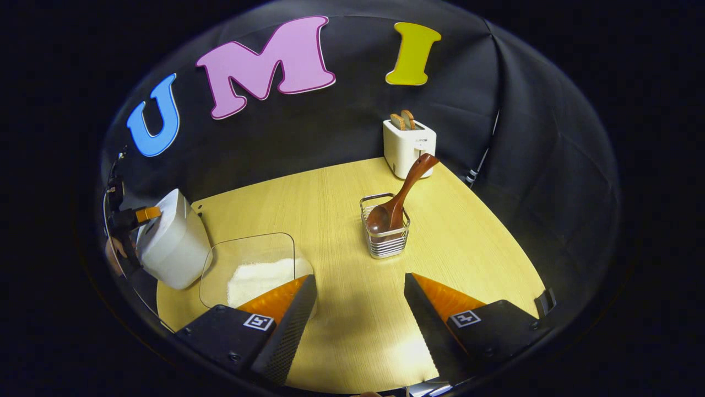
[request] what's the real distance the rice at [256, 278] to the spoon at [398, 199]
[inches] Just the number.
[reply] 12.6
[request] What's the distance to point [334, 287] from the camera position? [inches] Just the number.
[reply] 12.0
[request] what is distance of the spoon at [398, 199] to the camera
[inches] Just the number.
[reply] 11.7
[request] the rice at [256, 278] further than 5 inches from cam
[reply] yes
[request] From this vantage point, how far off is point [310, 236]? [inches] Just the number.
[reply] 16.3
